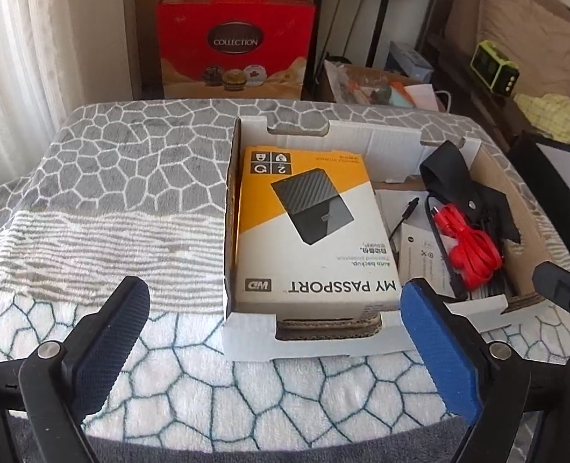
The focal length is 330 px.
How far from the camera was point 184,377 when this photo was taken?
19.0cm

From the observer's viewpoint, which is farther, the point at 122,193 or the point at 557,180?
the point at 557,180

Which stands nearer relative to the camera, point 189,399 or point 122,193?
point 189,399

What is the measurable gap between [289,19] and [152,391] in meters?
0.674

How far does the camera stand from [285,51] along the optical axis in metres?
0.643

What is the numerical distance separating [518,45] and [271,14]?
79.3 cm

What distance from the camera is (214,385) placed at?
0.620 ft

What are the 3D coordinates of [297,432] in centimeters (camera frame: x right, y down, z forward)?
(0.8, 12.2, 17.5)

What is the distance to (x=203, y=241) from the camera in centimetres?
25.7

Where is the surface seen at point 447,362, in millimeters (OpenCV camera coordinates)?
(43, 36, 77)

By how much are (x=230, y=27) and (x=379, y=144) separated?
0.478 meters

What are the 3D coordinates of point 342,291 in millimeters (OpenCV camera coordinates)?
(34, 36, 192)

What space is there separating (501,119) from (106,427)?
78.7 centimetres

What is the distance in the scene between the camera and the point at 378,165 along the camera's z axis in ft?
1.006

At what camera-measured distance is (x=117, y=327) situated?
0.084 m

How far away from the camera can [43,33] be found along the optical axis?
26.1 cm

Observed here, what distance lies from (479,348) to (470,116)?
815 millimetres

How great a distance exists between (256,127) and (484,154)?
0.232 metres

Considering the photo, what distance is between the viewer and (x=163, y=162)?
0.306 meters

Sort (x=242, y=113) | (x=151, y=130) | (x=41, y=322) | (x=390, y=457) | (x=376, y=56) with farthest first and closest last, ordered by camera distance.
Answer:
(x=376, y=56), (x=242, y=113), (x=151, y=130), (x=41, y=322), (x=390, y=457)

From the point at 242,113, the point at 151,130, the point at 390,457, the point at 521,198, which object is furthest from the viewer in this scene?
the point at 242,113

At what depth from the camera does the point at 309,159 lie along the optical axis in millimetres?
266

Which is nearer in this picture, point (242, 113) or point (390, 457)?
point (390, 457)
